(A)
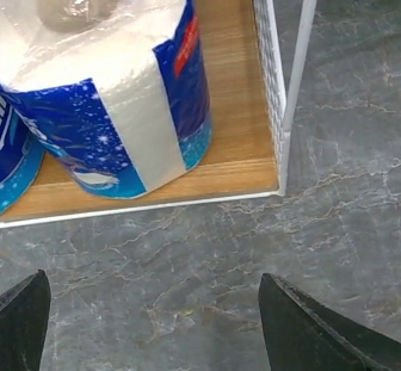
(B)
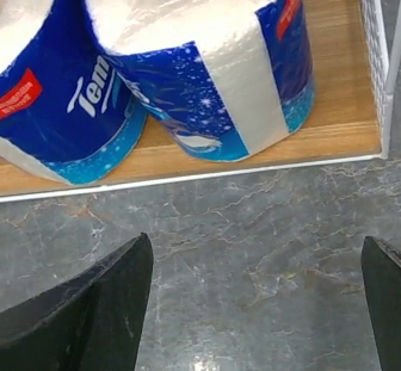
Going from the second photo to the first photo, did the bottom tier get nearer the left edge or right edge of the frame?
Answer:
left edge
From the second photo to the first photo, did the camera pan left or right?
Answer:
right
